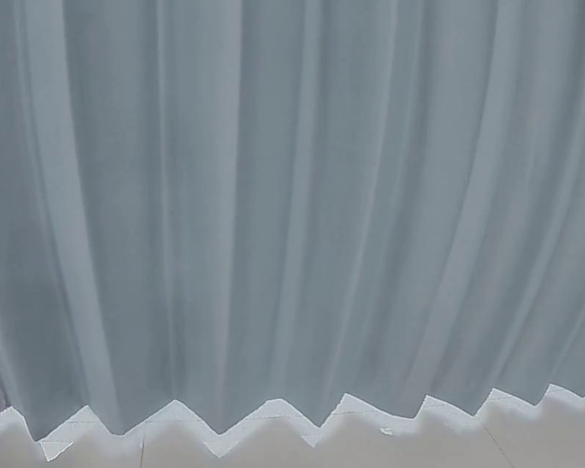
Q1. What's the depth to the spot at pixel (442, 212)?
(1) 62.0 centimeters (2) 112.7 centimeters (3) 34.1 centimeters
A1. (1) 62.0 centimeters

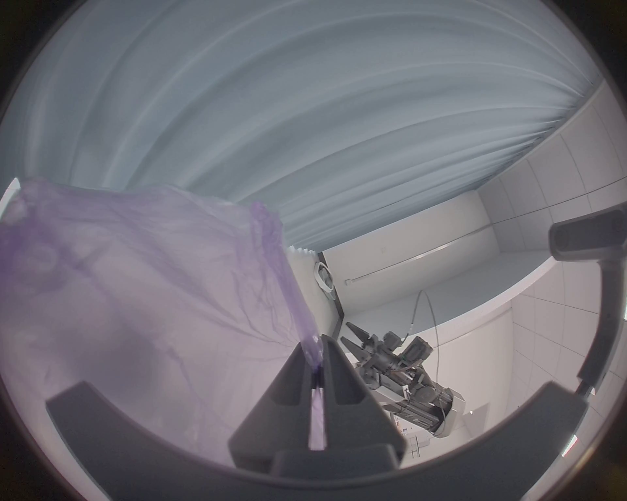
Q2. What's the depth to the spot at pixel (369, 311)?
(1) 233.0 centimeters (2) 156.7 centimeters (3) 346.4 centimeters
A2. (1) 233.0 centimeters

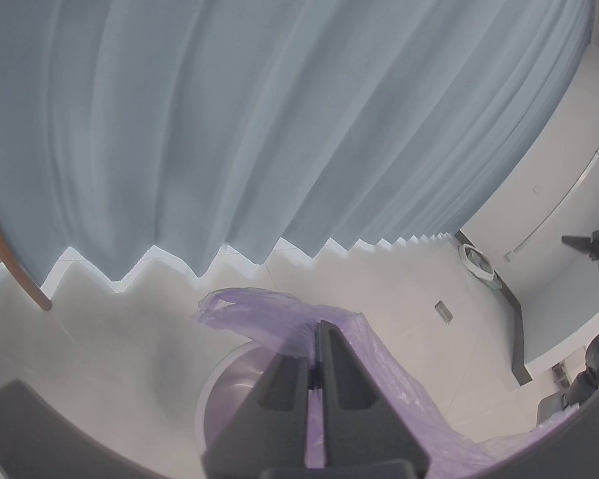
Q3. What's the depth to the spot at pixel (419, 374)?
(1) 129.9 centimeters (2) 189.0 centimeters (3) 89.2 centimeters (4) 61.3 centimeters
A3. (4) 61.3 centimeters

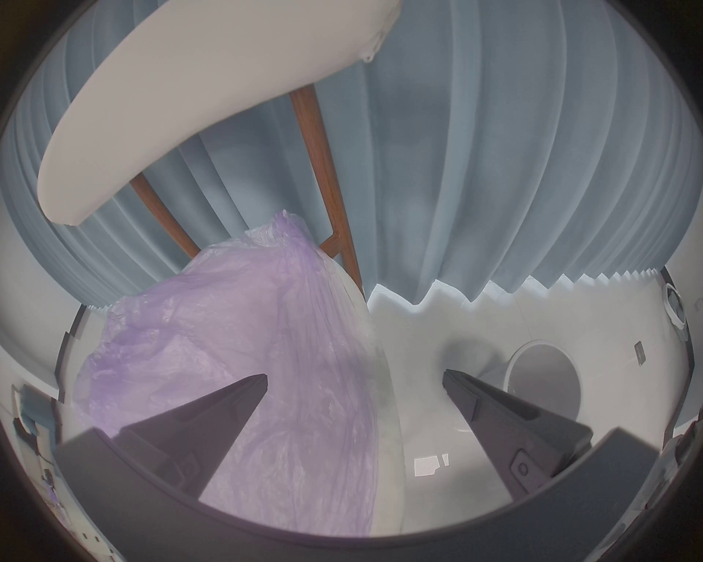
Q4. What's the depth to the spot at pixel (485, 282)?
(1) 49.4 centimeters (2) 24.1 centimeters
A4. (1) 49.4 centimeters

